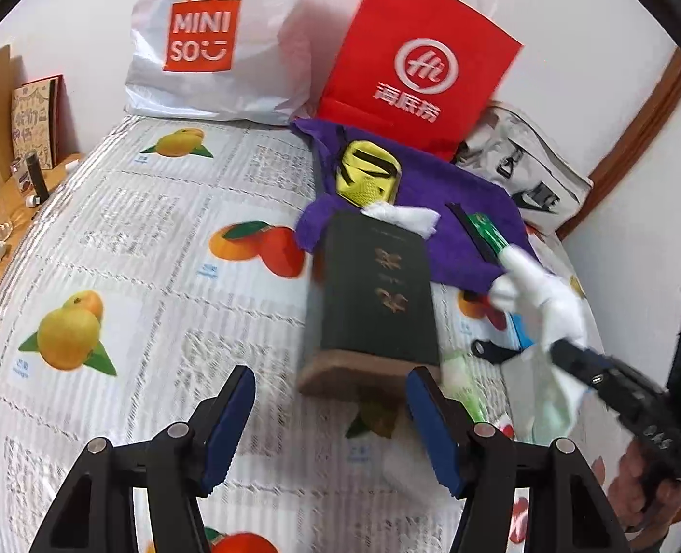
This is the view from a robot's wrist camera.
red paper bag position in the image: 413,62
dark green book (x, y): 375,293
